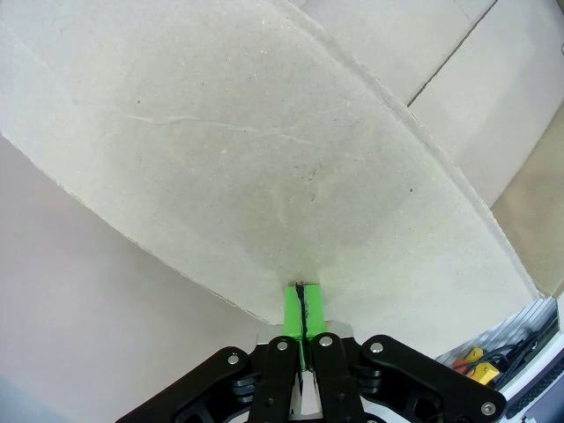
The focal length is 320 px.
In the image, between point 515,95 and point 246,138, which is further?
point 515,95

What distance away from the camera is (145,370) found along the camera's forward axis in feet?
0.854

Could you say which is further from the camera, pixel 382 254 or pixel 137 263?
pixel 137 263

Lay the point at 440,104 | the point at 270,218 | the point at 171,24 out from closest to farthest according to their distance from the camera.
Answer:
the point at 171,24
the point at 270,218
the point at 440,104

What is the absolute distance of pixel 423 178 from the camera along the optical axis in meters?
0.112

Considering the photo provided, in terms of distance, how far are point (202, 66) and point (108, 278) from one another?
19.0 cm

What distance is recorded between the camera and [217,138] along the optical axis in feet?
0.366

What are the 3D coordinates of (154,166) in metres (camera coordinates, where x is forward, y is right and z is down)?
(0.121, -0.051, -0.020)

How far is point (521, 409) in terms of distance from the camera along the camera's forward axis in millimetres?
573

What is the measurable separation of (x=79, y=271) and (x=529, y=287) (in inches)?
12.28

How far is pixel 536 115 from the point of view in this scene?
0.679 feet

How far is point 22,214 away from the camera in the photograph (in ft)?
0.625

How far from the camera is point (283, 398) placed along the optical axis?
0.077 meters

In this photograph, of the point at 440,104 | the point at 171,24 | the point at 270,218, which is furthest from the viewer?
the point at 440,104

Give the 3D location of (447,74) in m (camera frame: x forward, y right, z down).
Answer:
(0.189, 0.118, -0.100)

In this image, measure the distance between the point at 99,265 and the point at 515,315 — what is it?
72.8 centimetres

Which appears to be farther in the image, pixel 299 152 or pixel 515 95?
pixel 515 95

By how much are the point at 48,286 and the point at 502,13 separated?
17.27 inches

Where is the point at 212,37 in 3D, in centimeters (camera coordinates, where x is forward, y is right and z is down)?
(8.9, -2.2, -5.7)

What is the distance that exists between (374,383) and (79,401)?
0.362 metres

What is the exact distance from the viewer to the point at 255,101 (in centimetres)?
10.2

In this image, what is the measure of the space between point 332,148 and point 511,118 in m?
0.205

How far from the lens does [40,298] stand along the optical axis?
0.719 feet
